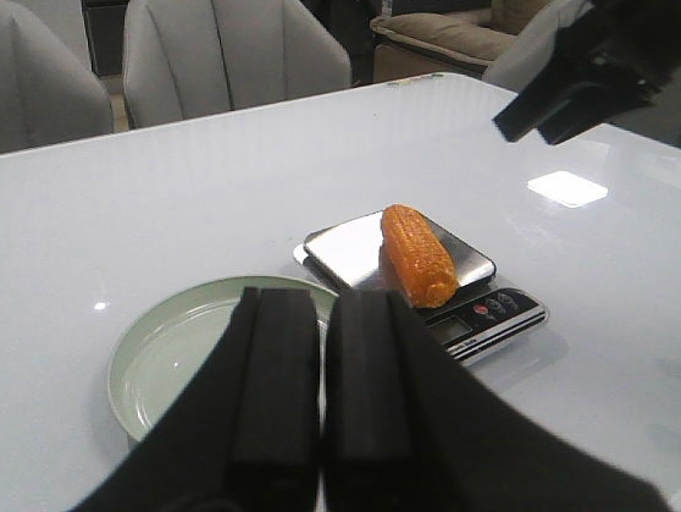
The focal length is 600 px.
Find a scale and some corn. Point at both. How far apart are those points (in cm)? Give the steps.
Scale: pixel (485, 317), depth ≈ 49.5 cm
Corn: pixel (422, 262), depth ≈ 47.1 cm
Difference across the image ≈ 7.3 cm
Depth difference = 49.5 - 47.1 = 2.4 cm
Total distance = √(difference across the image² + depth difference²) = √(7.3² + 2.4²) = 7.7 cm
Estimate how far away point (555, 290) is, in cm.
56.8
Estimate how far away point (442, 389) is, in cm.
8.1
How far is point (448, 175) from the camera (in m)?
0.784
